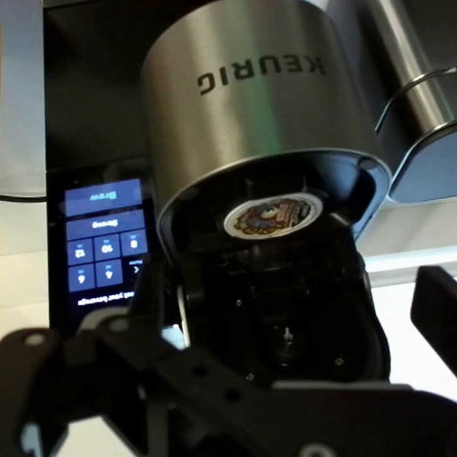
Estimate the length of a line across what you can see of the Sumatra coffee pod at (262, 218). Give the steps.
Real span ≈ 5.0 cm
Endpoints: (224, 226), (322, 208)
Span in the image = √((322 − 224)² + (226 − 208)²) = 100 px
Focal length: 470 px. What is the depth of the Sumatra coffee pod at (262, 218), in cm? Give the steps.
Depth = focal length × real span / span in the image = 470 × 5.0 / 100 = 23.5 cm
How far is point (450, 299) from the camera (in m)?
0.14
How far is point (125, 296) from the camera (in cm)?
29.2
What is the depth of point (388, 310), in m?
1.10
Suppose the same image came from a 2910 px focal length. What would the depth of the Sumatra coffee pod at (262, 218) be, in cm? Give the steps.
Depth = focal length × real span / span in the image = 2910 × 5.0 / 100 = 145.5 cm
